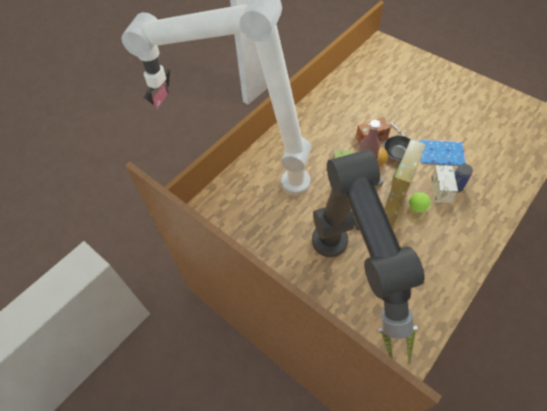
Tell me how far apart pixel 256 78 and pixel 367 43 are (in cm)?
85.9

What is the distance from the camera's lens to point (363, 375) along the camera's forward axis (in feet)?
3.885

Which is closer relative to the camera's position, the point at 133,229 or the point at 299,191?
the point at 299,191

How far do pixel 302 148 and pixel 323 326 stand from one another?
2.210 ft

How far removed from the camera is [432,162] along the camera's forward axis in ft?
5.857

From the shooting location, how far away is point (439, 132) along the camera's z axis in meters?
1.886

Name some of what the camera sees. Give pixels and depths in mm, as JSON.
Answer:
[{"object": "book", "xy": [443, 152], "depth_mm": 1811}, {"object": "bowl", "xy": [397, 146], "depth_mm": 1844}, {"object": "jar", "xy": [462, 175], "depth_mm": 1621}, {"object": "box", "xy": [444, 184], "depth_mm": 1632}]

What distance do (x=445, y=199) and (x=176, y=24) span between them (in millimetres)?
1159

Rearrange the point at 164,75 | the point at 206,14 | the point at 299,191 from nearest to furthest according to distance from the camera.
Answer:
1. the point at 206,14
2. the point at 164,75
3. the point at 299,191

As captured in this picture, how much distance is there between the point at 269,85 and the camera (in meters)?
1.314

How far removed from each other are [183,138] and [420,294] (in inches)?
73.61

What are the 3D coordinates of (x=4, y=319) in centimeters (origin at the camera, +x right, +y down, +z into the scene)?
(-98.3, 41.7, 156.5)

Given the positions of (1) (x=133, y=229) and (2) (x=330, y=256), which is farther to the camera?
(1) (x=133, y=229)

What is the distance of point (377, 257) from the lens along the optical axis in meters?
1.050

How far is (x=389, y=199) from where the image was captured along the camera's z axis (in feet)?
4.935

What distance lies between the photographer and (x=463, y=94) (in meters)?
2.009

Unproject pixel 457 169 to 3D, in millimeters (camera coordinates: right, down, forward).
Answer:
(703, -139, 1632)

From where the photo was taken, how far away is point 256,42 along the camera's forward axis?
3.933ft
